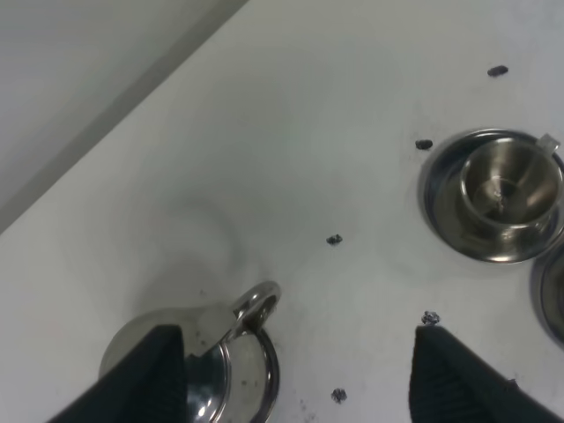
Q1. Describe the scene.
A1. Shiny metal tableware sits on a pale surface, including a cup on a round saucer at the right and a larger vessel at the lower left. Several small dark pieces are scattered between them. Two blurry dark gripper fingers show at the bottom edge.

Q2. What is the distance between the camera and the point at column 256, row 308 (meters)? Just the number.
A2. 0.331

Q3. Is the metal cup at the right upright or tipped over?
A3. The metal cup is upright.

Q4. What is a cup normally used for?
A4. A cup is normally used for holding and drinking beverages.

Q5. Can you tell me whether the point at column 476, row 256 or the point at column 230, row 183 is closer to the camera?
A5. point at column 476, row 256

Q6. What's the depth of the point at column 78, row 115 in this frame (meters)? Just the number.
A6. 0.459

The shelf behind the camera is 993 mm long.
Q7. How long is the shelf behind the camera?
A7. The shelf behind the camera is 993 mm long.

